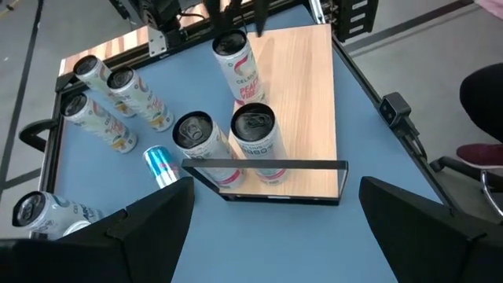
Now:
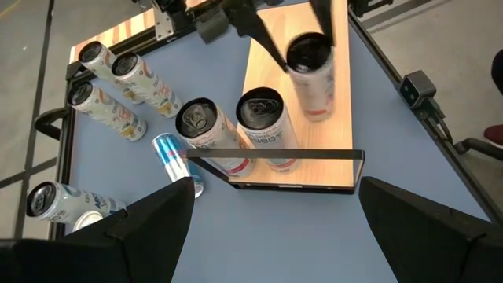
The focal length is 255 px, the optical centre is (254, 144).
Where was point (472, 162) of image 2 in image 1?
[447, 180]
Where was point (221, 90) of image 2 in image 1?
[211, 105]
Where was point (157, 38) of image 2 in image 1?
[150, 54]
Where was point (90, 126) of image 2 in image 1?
[79, 137]
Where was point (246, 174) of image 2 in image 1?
[237, 185]
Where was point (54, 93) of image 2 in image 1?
[35, 104]
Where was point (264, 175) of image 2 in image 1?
[254, 187]
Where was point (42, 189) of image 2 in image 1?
[30, 199]
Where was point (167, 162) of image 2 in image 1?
[158, 174]
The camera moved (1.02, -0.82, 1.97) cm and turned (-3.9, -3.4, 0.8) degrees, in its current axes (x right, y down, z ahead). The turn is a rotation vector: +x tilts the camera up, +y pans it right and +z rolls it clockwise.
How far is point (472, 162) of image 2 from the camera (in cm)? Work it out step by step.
Match in image 1: (447, 180)
Lens distortion: small
Without the rotation = (447, 180) rotated by (3.9, 3.4, -0.8) degrees = (471, 161)
Disparity in x = 471 - 472 = -1 px, too small to triangulate
Depth ≈ 101.7 cm
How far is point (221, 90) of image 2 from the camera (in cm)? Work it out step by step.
Match in image 1: (211, 105)
Lens distortion: small
Without the rotation = (211, 105) rotated by (3.9, 3.4, -0.8) degrees = (225, 88)
Disparity in x = 225 - 221 = 4 px, too small to triangulate
Depth ≈ 56.0 cm
